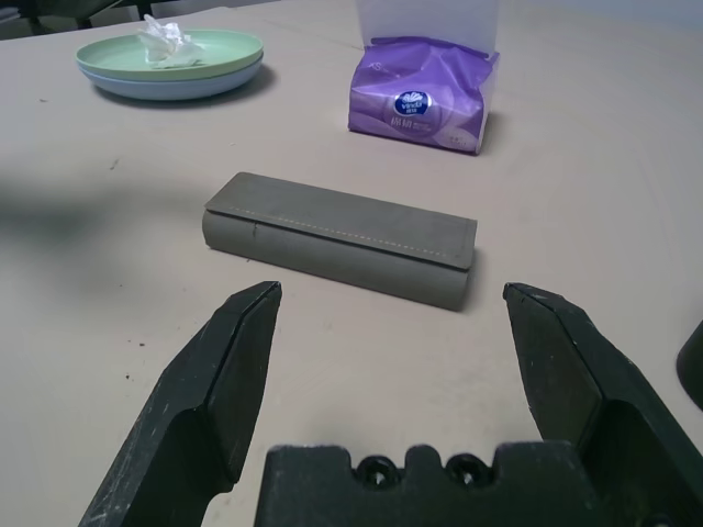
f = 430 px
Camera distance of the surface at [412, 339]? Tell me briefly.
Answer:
About 0.212 m.
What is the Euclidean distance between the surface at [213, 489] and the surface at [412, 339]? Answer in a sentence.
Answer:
The distance is about 0.141 m.
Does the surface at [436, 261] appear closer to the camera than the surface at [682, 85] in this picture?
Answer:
Yes.
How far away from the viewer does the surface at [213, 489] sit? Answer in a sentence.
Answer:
It's roughly 0.083 m from the lens.
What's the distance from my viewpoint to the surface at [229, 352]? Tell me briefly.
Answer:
Looks like 0.088 m.
